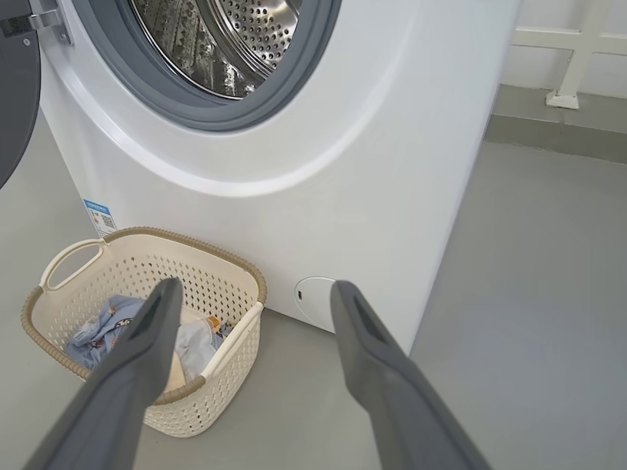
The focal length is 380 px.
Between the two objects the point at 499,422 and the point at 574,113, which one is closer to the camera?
the point at 499,422

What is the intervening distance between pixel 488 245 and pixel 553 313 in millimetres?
157

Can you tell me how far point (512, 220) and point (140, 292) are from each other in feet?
2.286

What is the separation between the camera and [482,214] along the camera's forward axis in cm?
80.8

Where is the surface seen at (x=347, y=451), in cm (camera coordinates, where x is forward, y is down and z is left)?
(44.2, 24.4, -3.7)

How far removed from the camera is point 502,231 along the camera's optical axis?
2.504ft

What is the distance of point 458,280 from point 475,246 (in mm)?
100

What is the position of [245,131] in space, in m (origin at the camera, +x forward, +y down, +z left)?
(0.415, -0.115, 0.075)

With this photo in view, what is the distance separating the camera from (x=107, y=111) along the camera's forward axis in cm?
46.8

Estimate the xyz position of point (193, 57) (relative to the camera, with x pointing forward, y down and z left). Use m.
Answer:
(0.501, -0.247, 0.164)

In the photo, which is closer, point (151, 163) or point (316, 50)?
point (316, 50)

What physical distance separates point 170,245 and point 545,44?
907 millimetres

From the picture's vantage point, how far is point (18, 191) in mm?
840

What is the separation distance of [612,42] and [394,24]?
2.777 ft

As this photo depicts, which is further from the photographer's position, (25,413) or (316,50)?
(25,413)

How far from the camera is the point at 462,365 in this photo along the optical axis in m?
0.538

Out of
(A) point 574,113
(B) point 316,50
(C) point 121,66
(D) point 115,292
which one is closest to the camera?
(B) point 316,50

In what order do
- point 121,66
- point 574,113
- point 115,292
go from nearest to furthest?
1. point 121,66
2. point 115,292
3. point 574,113

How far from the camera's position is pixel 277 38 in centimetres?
63.3

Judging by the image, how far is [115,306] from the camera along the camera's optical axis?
525 millimetres

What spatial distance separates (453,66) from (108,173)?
471mm

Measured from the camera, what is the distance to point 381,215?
0.387m

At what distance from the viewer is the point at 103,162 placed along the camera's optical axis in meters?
0.513
